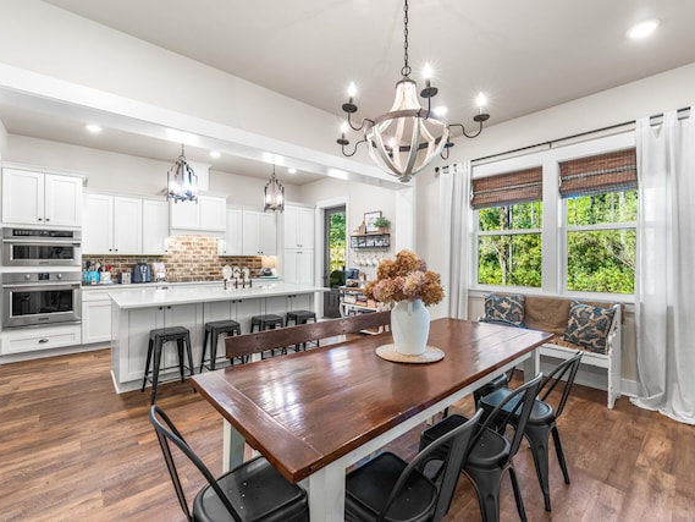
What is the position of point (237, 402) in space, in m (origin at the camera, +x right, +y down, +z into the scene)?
(-0.42, 0.54, 1.32)

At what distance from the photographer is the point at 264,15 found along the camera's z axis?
2.35 meters

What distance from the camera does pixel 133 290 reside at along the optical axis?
5.13m

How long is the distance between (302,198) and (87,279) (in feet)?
13.5

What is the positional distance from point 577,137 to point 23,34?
4.63m

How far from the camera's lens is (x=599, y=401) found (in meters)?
3.18

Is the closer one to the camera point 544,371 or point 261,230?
point 544,371

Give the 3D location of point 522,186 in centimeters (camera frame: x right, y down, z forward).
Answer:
(204, -87, 406)

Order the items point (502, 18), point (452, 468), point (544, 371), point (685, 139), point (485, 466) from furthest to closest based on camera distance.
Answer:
point (544, 371) > point (685, 139) > point (502, 18) > point (485, 466) > point (452, 468)

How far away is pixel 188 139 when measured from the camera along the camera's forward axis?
9.50 ft

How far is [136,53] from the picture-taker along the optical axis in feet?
8.47

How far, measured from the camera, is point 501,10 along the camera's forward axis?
7.57 ft

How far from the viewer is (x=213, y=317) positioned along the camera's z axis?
12.5ft

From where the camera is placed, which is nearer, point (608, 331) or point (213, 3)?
point (213, 3)

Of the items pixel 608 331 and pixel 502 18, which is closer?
pixel 502 18

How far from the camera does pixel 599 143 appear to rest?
3445 millimetres

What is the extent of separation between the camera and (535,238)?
161 inches

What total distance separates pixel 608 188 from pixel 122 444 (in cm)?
473

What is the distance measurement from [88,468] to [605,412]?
3874 millimetres

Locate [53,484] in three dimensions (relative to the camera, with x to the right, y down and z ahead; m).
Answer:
(-1.69, 1.28, 1.96)

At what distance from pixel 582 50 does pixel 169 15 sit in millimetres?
3109

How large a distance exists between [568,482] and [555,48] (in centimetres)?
305

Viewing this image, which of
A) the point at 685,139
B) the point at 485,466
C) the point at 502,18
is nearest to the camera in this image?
the point at 485,466
